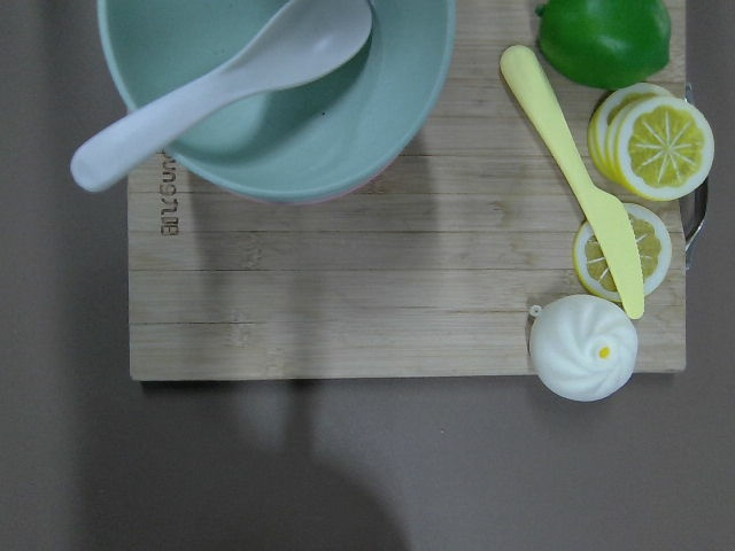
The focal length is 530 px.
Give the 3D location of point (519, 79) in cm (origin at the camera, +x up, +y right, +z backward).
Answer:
(11.2, 8.8, -30.7)

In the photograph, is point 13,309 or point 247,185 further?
point 13,309

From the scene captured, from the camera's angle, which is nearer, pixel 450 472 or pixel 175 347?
pixel 175 347

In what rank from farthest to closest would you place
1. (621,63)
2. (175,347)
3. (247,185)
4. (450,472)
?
(450,472) > (175,347) > (621,63) > (247,185)

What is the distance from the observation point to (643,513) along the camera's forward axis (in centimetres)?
33.5

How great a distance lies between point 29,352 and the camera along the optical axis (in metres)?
0.316

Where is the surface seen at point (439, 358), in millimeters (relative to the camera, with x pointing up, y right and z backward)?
(-51, 42, -315)

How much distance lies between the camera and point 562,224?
12.43 inches

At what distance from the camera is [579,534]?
0.333 metres

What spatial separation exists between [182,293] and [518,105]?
226 millimetres

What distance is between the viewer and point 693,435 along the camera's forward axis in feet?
1.100

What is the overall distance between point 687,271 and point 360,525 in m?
0.259

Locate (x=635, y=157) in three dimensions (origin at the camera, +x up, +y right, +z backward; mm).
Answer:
(66, 153, -302)

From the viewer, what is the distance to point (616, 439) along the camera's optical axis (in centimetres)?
33.3

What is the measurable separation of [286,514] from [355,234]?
177 millimetres

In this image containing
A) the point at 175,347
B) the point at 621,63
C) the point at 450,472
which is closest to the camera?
the point at 621,63

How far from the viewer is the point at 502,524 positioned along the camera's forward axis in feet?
1.087

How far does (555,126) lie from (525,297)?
101 millimetres

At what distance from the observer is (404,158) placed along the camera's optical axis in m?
0.312

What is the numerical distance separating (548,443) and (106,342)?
27.8 cm

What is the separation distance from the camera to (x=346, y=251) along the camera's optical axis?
1.021 ft

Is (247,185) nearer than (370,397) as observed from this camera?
Yes

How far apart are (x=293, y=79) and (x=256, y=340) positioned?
0.149 metres
